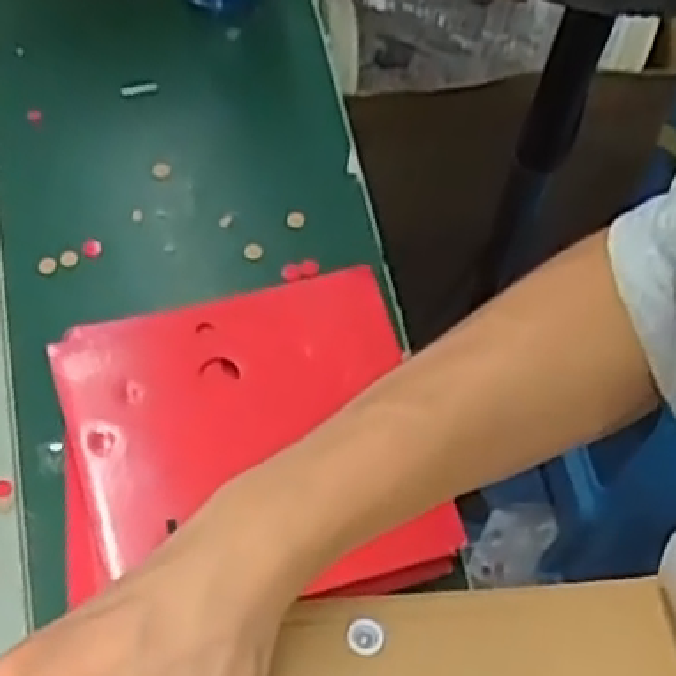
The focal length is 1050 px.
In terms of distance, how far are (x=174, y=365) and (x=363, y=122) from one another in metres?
0.52

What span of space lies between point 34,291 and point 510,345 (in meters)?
0.54

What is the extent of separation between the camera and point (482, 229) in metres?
1.24

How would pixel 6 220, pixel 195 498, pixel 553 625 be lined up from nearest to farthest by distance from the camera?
pixel 553 625
pixel 195 498
pixel 6 220

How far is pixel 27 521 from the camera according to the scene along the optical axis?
28.52 inches

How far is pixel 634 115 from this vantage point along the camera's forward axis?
4.102ft

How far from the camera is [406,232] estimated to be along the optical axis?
1242mm

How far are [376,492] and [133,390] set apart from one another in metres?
0.42

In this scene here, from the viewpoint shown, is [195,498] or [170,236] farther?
[170,236]

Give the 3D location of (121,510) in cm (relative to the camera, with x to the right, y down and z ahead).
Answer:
(-14.7, 11.6, 69.1)

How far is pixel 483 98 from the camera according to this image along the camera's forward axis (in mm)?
1178

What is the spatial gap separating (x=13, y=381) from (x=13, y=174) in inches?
7.70

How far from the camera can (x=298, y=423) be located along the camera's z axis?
28.81 inches

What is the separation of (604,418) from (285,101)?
24.25 inches

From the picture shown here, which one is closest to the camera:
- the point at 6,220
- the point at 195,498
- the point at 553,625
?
the point at 553,625

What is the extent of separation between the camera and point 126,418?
2.373 feet

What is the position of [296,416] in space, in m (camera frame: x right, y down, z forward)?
(-0.030, 0.056, 0.734)

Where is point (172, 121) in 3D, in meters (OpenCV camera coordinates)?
(-0.143, -0.184, 0.915)

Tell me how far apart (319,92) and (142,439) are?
0.40m

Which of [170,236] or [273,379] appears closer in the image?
[273,379]

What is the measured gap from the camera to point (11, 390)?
30.65 inches

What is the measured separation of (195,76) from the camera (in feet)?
3.12

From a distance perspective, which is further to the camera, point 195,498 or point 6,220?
point 6,220
